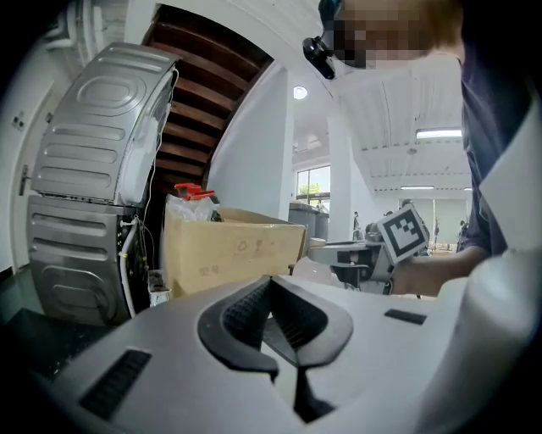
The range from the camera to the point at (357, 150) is 8 feet.
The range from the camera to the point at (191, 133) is 4 feet.
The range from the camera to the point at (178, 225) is 1 foot.
